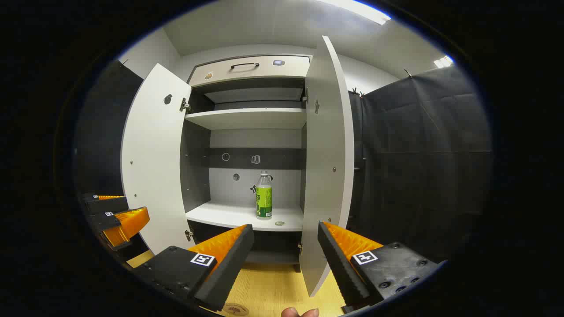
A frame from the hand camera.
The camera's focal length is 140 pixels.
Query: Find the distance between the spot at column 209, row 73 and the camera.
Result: I'd estimate 16 in.
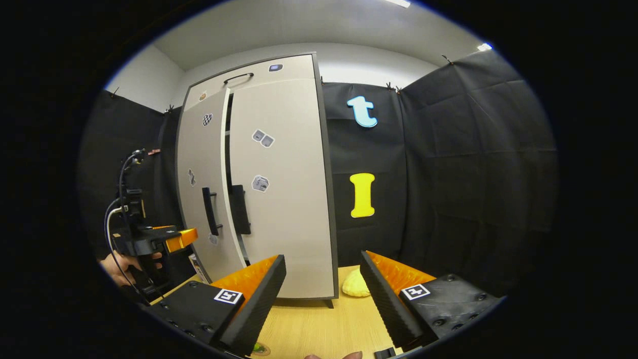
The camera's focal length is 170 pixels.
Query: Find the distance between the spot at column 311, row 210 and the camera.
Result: I'd estimate 16 in.
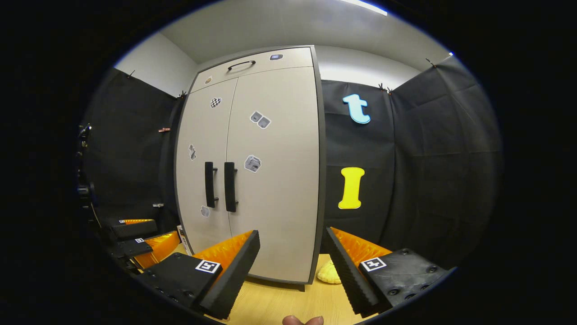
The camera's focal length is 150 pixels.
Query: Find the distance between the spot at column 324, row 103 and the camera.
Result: I'd estimate 38 in.
